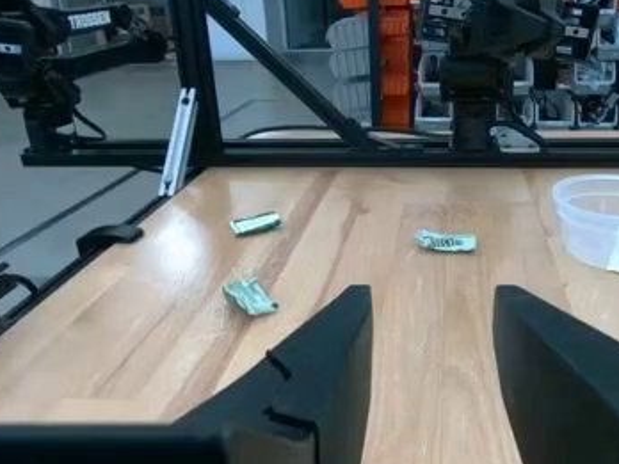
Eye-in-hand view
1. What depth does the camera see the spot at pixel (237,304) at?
Roughly 455 mm from the viewpoint.
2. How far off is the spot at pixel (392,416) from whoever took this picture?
Roughly 326 mm.
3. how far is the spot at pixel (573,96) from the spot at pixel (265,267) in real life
Around 2152 mm, point to point.
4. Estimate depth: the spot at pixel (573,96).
It's about 2247 mm away.
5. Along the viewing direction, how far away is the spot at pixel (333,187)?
Its depth is about 681 mm.
